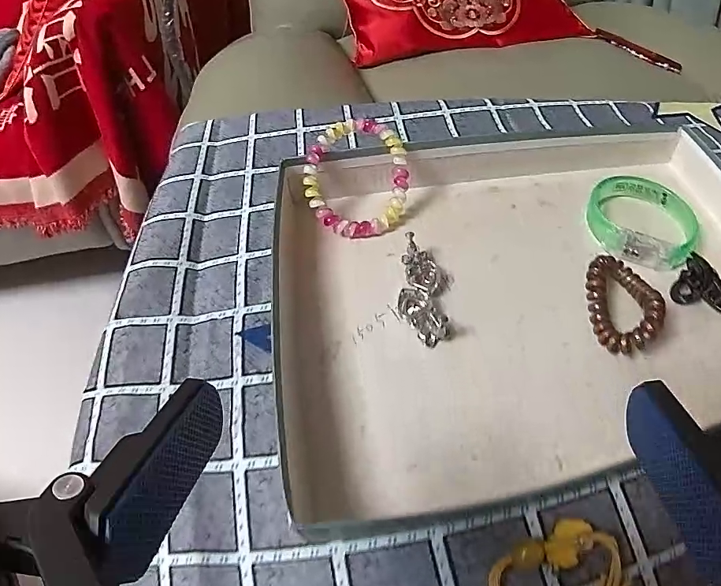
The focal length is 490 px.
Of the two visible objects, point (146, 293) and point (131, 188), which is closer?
point (146, 293)

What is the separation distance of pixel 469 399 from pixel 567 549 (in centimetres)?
8.1

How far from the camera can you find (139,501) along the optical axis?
0.077 meters

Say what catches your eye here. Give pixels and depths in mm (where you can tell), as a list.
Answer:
- brown spiral hair tie (625, 305)
- yellow cord bracelet (556, 580)
- green bangle (643, 221)
- pink-yellow bead bracelet (357, 177)
- silver chain (424, 293)
- shallow cream tray (521, 414): 203 mm

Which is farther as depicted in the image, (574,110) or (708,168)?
(574,110)

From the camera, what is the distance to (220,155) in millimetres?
358

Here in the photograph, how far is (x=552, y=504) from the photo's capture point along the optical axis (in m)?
0.178

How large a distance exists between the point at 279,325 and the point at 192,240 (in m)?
0.119

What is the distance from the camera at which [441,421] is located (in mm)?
206

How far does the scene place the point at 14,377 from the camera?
0.895 metres

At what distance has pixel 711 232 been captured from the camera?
0.261 metres

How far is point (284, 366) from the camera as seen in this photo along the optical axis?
20.6cm

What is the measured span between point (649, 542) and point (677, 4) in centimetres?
108.7

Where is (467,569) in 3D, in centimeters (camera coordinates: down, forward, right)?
(11.0, 16.6, 3.8)

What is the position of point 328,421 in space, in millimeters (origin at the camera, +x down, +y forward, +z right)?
(57, 211, -15)

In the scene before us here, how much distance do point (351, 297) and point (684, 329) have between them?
0.181 m

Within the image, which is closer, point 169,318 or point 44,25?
point 169,318

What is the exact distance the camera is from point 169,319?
0.258 metres
